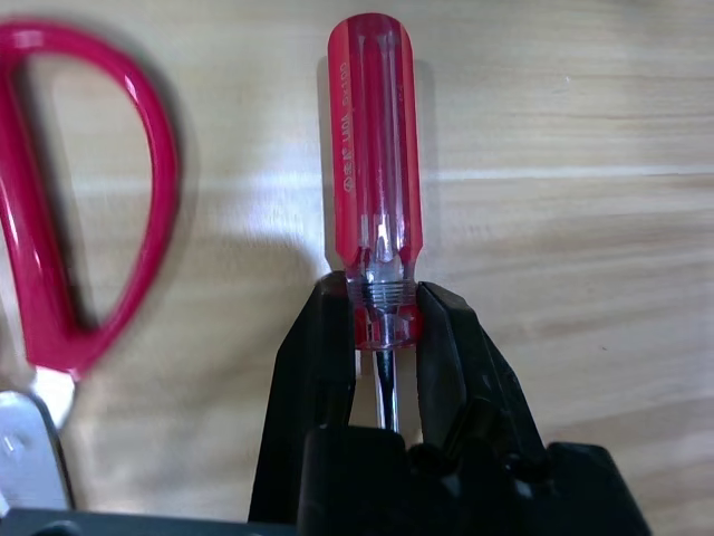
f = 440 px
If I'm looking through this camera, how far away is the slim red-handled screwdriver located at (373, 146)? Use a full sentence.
The distance between the camera and the slim red-handled screwdriver located at (373, 146) comes out to 10.6 centimeters.

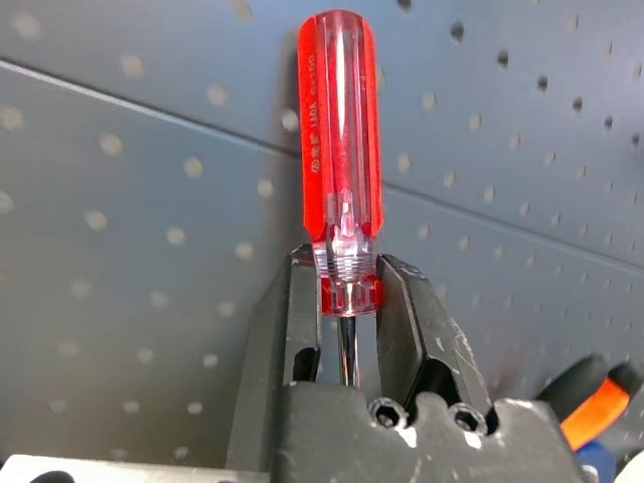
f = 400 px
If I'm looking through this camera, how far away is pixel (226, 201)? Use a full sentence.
The distance between the camera and pixel (226, 201) comes out to 13.9 centimeters.

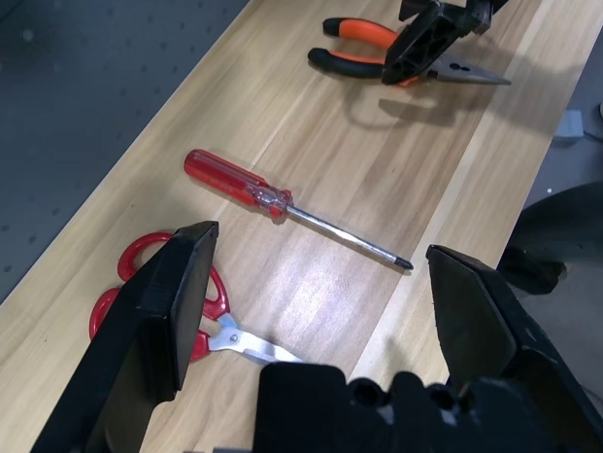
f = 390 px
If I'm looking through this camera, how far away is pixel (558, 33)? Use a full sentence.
The distance between the camera and pixel (558, 33) comes out to 29.9 centimeters.

